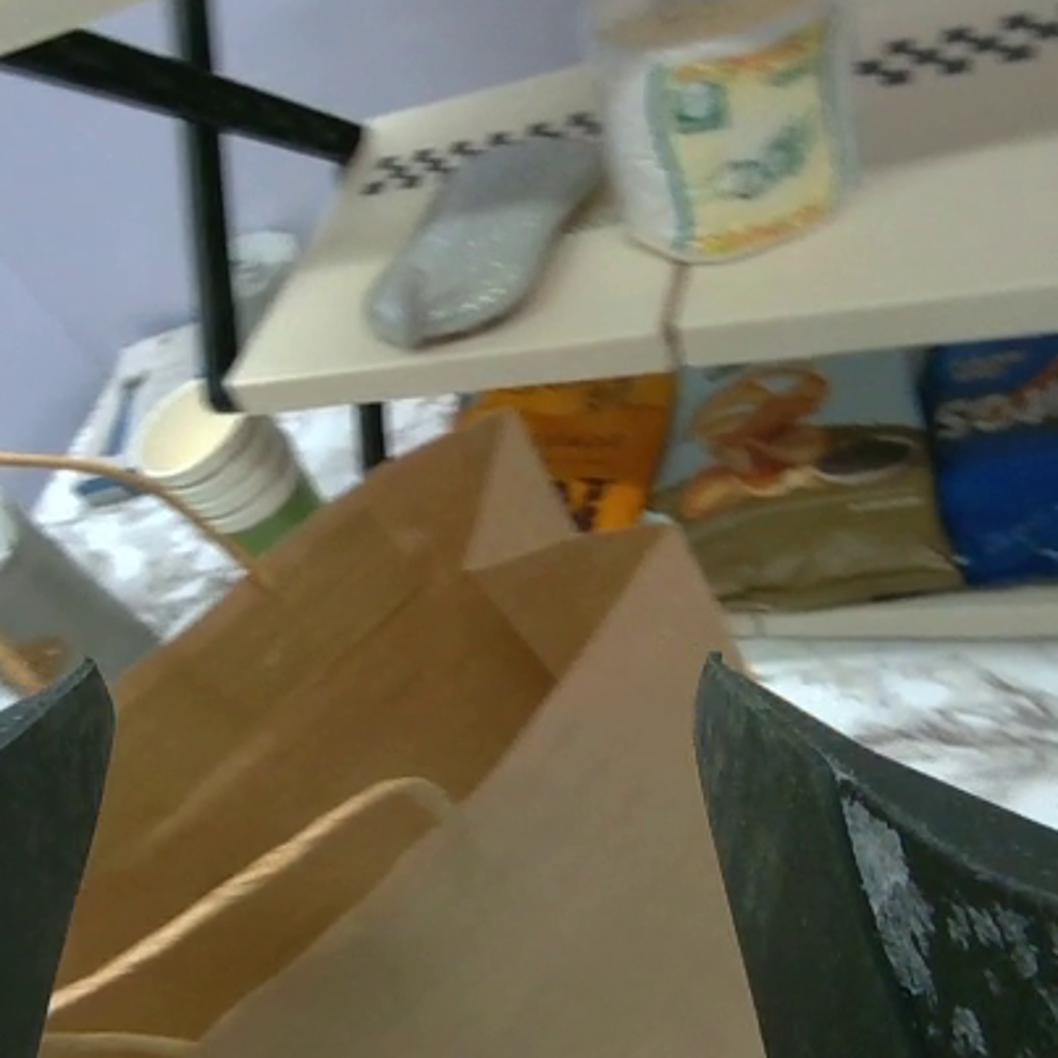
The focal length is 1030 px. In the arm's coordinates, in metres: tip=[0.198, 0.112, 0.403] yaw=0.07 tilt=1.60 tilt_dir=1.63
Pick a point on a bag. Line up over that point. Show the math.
Bag: pixel (400, 928)
Where the gripper would land: (670, 1028)
Offset right in the image ≈ -0.047 m
Offset up in the image ≈ 0.012 m
Image right, in the arm's axes = (cos(yaw), sin(yaw)) = (cos(0.07), sin(0.07)) = (0.998, 0.070)
Image up, in the arm's axes = (-sin(yaw), cos(yaw)) = (-0.070, 0.998)
Move = offset right * image right + offset up * image up = -0.047 * (0.998, 0.070) + 0.012 * (-0.070, 0.998) = (-0.048, 0.009) m
Goal = tip + move = (0.198, 0.112) + (-0.048, 0.009) = (0.150, 0.121) m
Distance to move = sqrt((-0.048)^2 + 0.009^2) = 0.049 m
Lined up already (within 0.02 m)? 0.049 >= 0.02, so no
